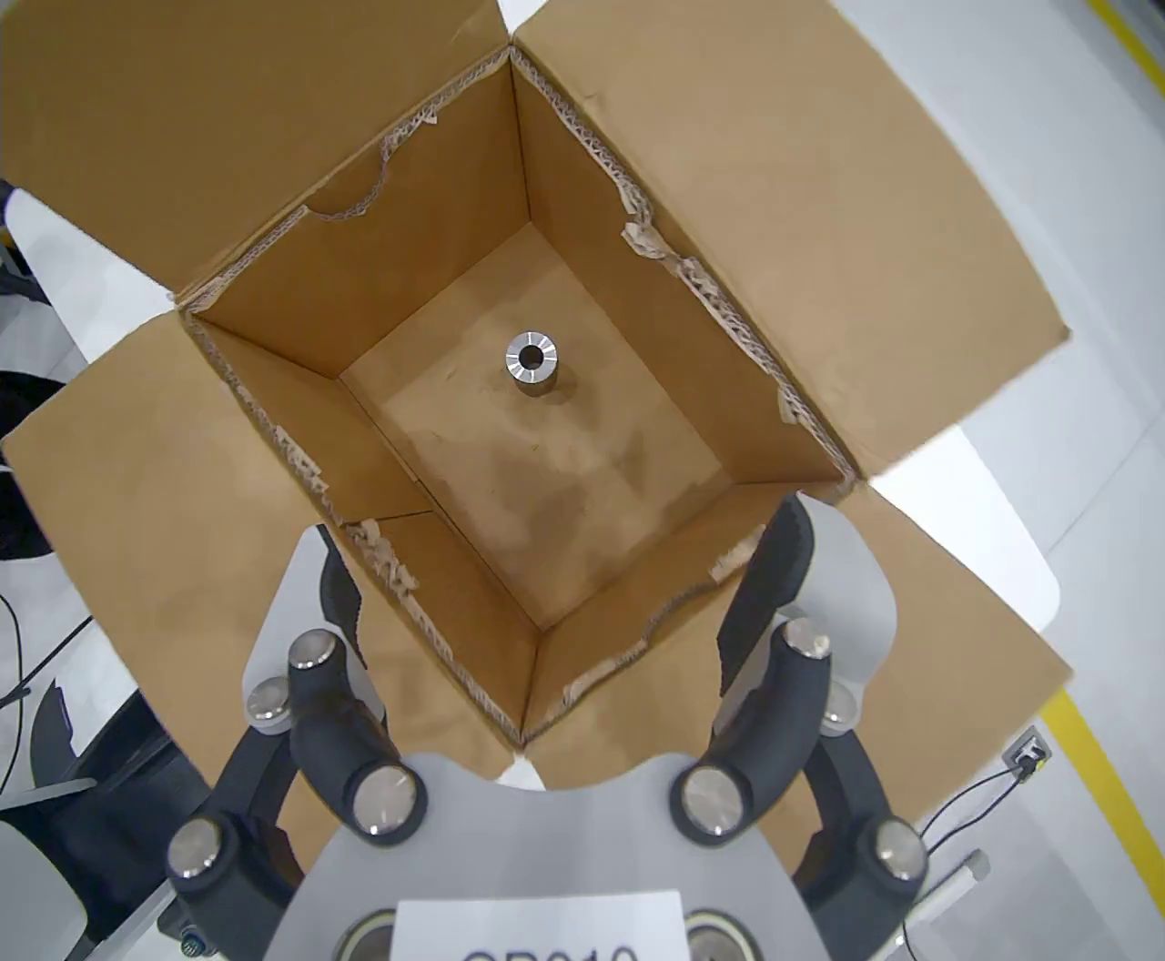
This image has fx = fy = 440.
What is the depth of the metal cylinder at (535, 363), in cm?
33.0
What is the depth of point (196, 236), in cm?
21.5
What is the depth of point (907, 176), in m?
0.199
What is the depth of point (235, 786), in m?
0.073
